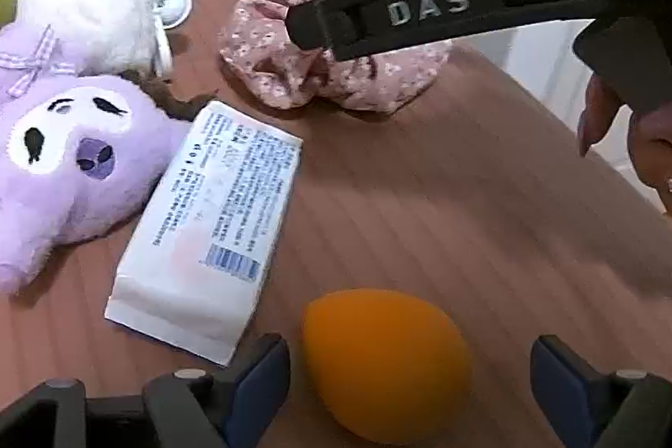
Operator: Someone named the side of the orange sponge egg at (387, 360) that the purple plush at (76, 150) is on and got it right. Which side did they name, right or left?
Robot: left
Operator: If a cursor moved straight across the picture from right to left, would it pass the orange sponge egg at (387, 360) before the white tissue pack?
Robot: yes
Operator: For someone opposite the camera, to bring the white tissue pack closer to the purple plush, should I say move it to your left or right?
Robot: right
